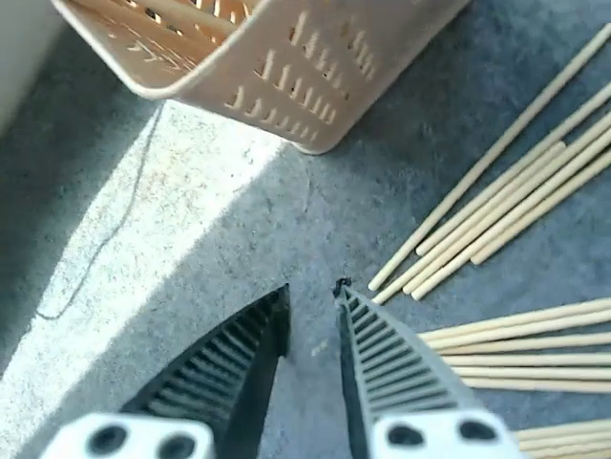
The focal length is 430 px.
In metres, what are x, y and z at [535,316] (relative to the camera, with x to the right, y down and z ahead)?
(0.126, 0.047, 0.236)

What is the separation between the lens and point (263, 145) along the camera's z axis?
0.29 metres

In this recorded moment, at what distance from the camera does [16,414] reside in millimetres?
373

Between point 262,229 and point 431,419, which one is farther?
point 262,229

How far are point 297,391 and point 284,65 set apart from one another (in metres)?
0.21

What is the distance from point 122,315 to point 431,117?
0.861 ft

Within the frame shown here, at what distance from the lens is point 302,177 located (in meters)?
0.28

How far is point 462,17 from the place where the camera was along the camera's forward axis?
0.807 feet

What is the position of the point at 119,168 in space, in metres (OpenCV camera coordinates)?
(-0.139, -0.045, 0.326)

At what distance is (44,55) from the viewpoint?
0.34 metres

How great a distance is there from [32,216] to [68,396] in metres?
0.15

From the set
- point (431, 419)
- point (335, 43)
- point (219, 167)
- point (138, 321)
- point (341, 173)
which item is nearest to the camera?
point (431, 419)

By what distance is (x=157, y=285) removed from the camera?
1.049ft

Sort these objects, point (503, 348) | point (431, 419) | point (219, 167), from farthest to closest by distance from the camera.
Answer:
point (219, 167) → point (503, 348) → point (431, 419)

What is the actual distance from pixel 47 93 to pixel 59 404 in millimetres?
253

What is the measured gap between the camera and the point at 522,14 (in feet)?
0.78

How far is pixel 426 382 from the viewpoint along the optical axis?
90 millimetres

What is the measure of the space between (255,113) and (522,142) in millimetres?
155

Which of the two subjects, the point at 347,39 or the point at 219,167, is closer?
the point at 347,39

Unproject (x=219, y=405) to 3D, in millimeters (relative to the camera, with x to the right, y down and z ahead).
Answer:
(-17, 35, 86)

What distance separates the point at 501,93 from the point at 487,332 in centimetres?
13.3

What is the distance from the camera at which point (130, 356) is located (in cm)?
33.0

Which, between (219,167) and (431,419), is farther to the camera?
(219,167)
